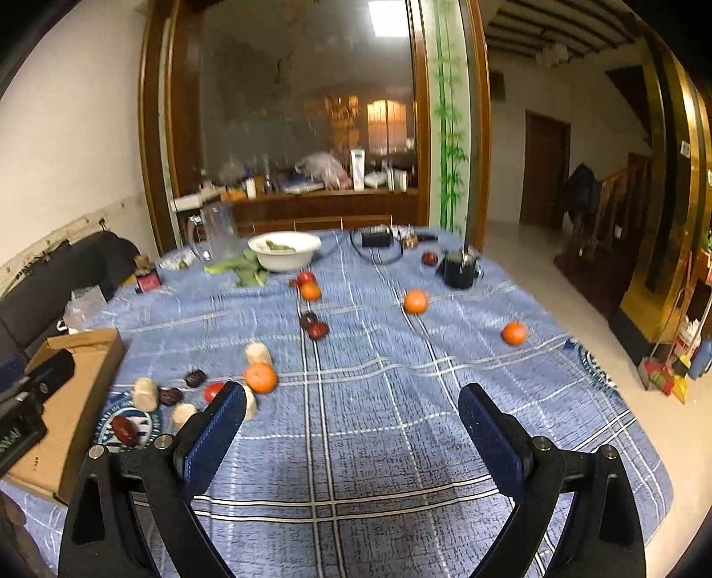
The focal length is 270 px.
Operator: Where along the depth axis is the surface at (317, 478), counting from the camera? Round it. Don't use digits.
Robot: Nineteen centimetres.
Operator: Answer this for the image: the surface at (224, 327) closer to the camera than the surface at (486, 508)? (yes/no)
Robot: No.
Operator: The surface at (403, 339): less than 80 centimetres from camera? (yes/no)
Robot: Yes.
